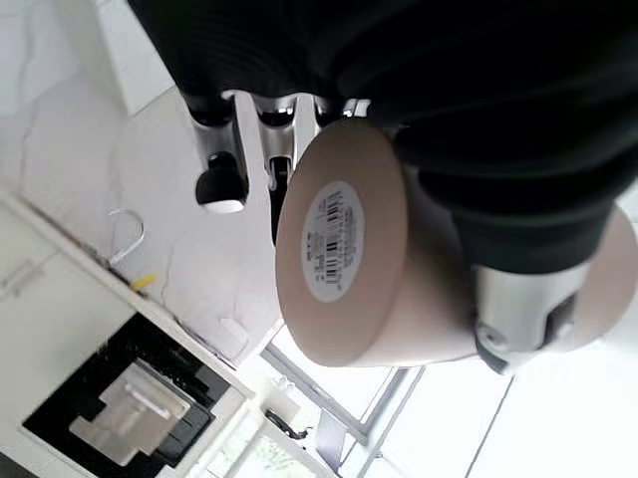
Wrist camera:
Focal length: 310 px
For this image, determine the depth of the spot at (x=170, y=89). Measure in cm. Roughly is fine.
157 centimetres

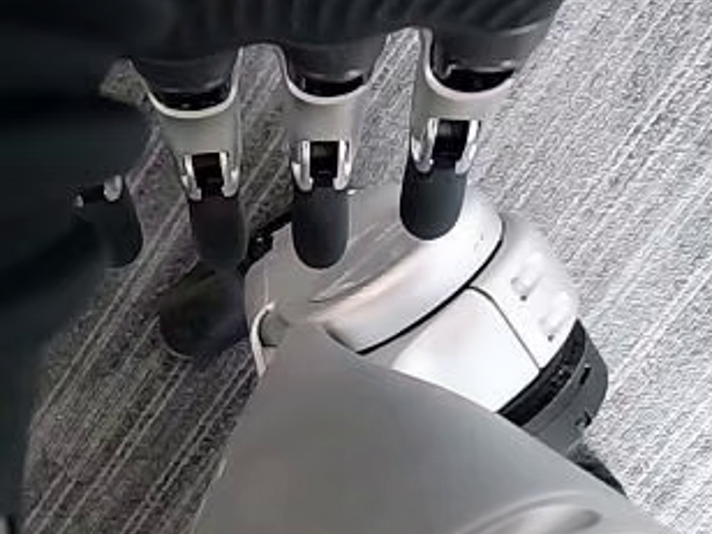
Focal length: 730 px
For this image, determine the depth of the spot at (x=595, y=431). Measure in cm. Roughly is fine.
62 centimetres

